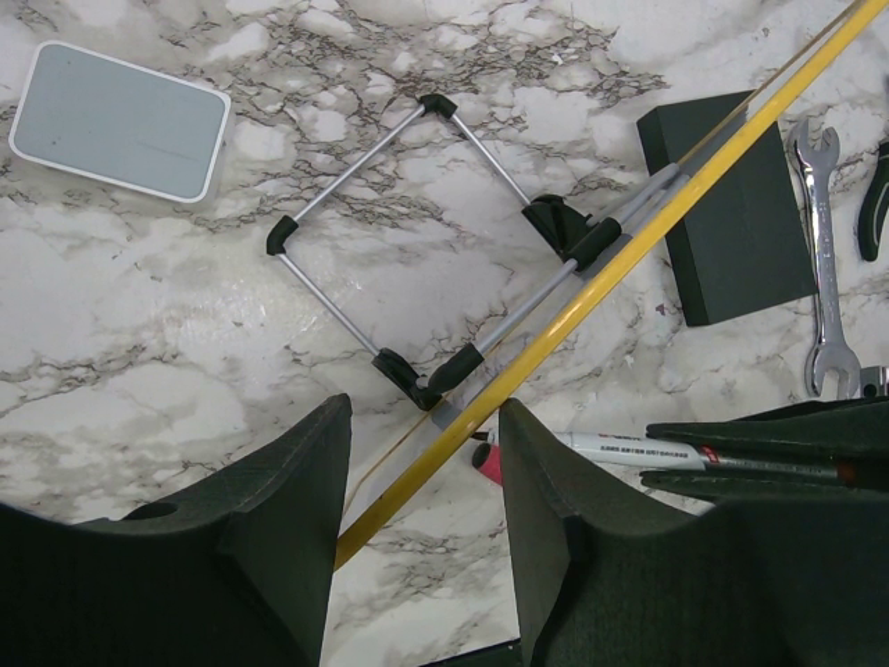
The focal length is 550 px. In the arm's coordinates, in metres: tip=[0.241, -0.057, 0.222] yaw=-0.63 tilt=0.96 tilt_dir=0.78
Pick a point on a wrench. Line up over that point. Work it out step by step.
Wrench: at (831, 355)
Where the gripper would land: (364, 392)
Offset right in the picture ~ 0.368 m
Offset up in the picture ~ 0.027 m
Picture right, in the arm's axes = (cos(yaw), sin(yaw)) = (cos(-0.63), sin(-0.63)) = (0.808, -0.589)
Picture up, in the arm's axes = (-sin(yaw), cos(yaw)) = (0.589, 0.808)
Move = offset right * picture right + offset up * picture up = 0.368 * (0.808, -0.589) + 0.027 * (0.589, 0.808) = (0.313, -0.195) m
New position = tip + move = (0.241, -0.057) + (0.313, -0.195) = (0.554, -0.252) m
Length of the move = sqrt(0.313**2 + (-0.195)**2) = 0.369 m
Lined up already (within 0.02 m)? 0.369 >= 0.02, so no
